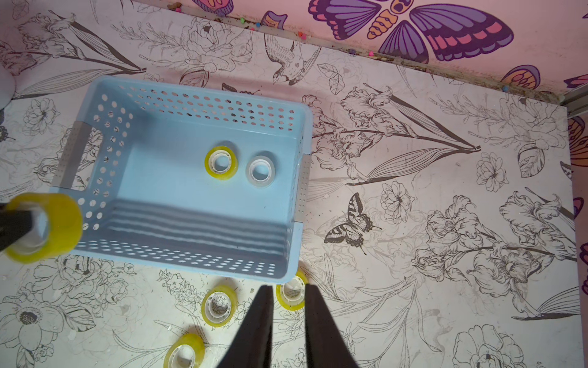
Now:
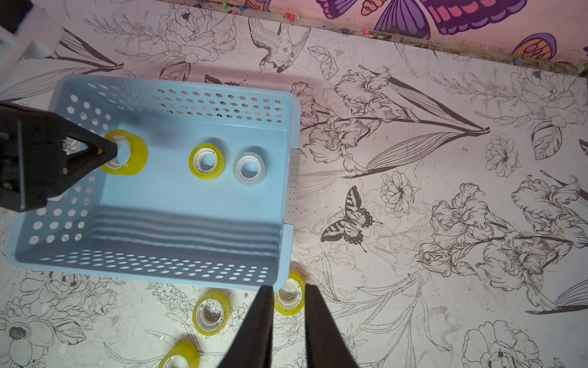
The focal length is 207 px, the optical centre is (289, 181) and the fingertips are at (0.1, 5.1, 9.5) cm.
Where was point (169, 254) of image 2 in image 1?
[181, 248]
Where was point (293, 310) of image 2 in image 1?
[296, 306]
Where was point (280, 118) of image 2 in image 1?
[292, 126]
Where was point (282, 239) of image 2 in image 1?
[292, 236]
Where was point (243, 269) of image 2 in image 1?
[252, 264]
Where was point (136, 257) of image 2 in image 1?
[151, 248]
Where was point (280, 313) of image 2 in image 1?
[285, 308]
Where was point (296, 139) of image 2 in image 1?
[308, 146]
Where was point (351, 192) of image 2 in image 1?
[353, 198]
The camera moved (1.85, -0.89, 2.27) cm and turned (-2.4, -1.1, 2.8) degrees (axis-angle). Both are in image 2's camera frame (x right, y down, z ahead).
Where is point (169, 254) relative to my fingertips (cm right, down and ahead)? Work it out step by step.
In image 1: (181, 248)
Lens distortion: small
With the camera's turn undone = (181, 248) rotated by (2.4, 1.1, -2.8) degrees = (190, 243)
Shift in x = 190 - 169 = 21 px
Pixels from centre = 190 - 289 = -99 px
Depth = (focal length · move right - pixels from centre · move ahead) / shift = (207 · 1.85 - (-99) · 2.27) / 21 = (382.95 - (-224.73)) / 21 = 607.68 / 21 = 28.9 cm
Right of the camera ≈ -16.8 cm
Down from the camera ≈ 9.7 cm
From the fingertips = (right, down, depth) - fingertips = (-16.8, 9.7, 28.9) - (0.1, 5.1, 9.5) = (-16.9, 4.6, 19.4) cm
Between the fingers? no
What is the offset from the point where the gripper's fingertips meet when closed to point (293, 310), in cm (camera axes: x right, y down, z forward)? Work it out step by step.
In image 1: (296, 306)
Lens distortion: small
With the camera's turn undone = (296, 306) rotated by (2.4, 1.1, -2.8) degrees = (306, 294)
Shift in y = 294 - 310 = -16 px
Pixels from centre = 294 - 181 = 113 px
Depth = (focal length · move down - pixels from centre · move ahead) / shift = (207 · (-0.89) - 113 · 2.27) / (-16) = (-184.23 - 256.51) / (-16) = -440.74 / (-16) = 27.5 cm
Right of the camera ≈ 0.6 cm
Down from the camera ≈ 16.1 cm
From the fingertips = (right, down, depth) - fingertips = (0.6, 16.1, 27.5) - (0.1, 5.1, 9.5) = (0.5, 11.0, 18.0) cm
Between the fingers? no
